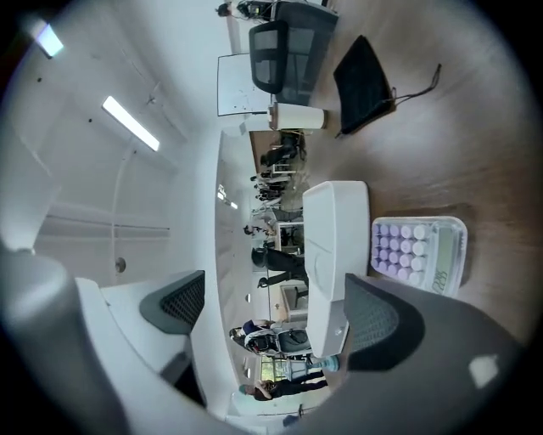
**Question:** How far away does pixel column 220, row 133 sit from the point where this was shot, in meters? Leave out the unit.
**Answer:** 2.933

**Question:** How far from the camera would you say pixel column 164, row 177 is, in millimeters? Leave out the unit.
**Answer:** 2464

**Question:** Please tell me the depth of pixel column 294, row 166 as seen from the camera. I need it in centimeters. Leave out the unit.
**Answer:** 368.8

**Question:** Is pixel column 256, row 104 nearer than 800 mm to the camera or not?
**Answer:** No

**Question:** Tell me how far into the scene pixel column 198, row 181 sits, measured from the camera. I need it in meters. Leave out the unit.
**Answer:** 2.760

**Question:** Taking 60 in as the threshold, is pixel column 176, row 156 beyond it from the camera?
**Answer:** Yes

